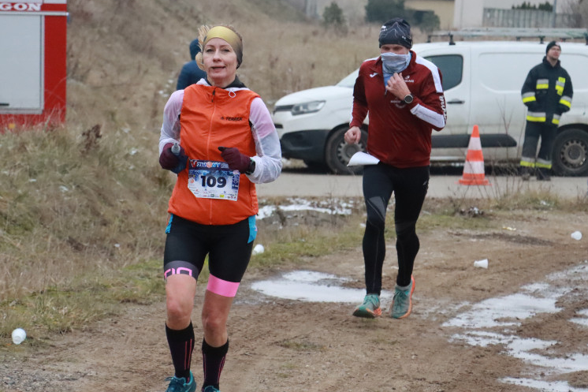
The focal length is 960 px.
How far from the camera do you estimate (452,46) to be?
16037 mm

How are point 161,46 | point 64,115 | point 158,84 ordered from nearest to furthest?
point 64,115 < point 158,84 < point 161,46

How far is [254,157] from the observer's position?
4.73m

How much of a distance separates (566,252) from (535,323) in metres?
3.03

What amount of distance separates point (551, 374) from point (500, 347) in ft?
2.10

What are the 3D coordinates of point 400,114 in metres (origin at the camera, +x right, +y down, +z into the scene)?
(0.76, -0.58, 6.87)

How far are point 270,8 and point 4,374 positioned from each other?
180ft

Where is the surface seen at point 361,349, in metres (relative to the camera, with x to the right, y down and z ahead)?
(0.44, 1.00, 6.36)

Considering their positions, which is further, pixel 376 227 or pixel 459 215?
pixel 459 215

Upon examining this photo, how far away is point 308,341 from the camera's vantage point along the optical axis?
650 centimetres

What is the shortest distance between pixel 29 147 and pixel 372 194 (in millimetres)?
6603

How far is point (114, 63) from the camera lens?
27.1 metres

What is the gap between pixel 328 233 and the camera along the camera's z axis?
35.3 ft

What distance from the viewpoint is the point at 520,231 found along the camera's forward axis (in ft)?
37.2

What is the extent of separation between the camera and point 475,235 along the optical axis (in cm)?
1105

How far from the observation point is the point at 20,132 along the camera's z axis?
13.5 metres

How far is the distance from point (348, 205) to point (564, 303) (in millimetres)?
5148

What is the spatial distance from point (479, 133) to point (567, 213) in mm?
3564

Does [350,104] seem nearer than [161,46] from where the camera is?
Yes

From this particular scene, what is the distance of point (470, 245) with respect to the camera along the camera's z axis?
34.2ft

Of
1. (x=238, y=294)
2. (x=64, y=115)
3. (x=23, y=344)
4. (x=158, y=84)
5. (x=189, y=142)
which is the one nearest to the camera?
(x=189, y=142)

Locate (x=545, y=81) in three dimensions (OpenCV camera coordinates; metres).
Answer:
(3.92, -1.79, 15.19)

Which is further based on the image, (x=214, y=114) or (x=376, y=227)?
(x=376, y=227)
